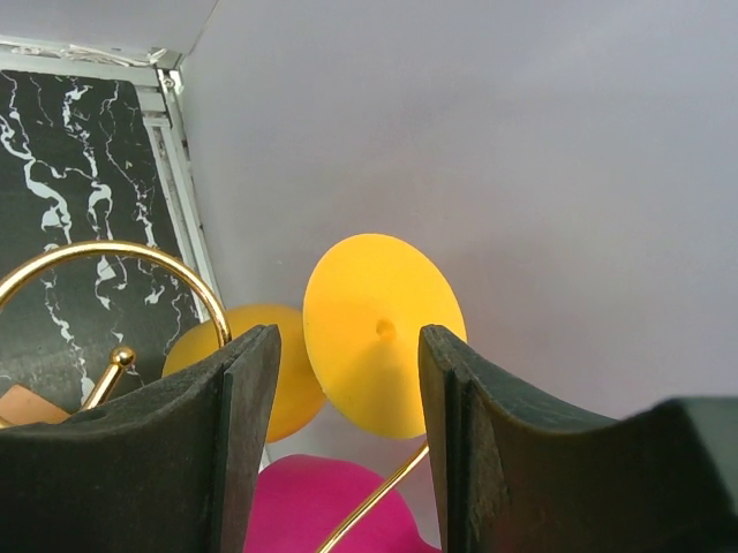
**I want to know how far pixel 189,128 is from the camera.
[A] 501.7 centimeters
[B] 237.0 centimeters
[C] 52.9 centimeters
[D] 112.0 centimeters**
[C]

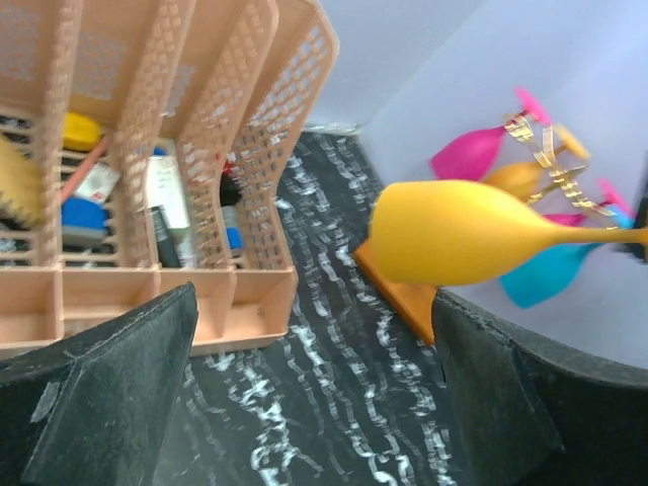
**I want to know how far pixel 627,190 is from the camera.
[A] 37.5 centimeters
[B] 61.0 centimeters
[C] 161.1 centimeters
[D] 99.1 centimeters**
[B]

